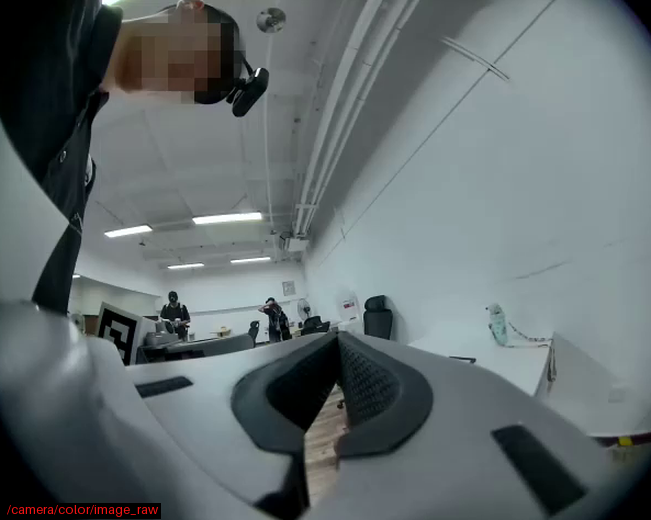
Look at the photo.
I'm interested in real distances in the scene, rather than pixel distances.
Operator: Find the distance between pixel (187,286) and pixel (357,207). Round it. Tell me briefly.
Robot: Looks like 715 centimetres.
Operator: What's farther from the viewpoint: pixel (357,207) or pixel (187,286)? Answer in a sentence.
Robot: My answer is pixel (187,286).
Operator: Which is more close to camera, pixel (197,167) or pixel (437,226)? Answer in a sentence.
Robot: Pixel (437,226) is the nearer one.
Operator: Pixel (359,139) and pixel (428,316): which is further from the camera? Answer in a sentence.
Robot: Pixel (359,139) is deeper.
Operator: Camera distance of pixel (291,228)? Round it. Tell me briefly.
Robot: Approximately 440 centimetres.
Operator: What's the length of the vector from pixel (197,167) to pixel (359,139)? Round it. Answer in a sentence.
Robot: I'd say 283 centimetres.
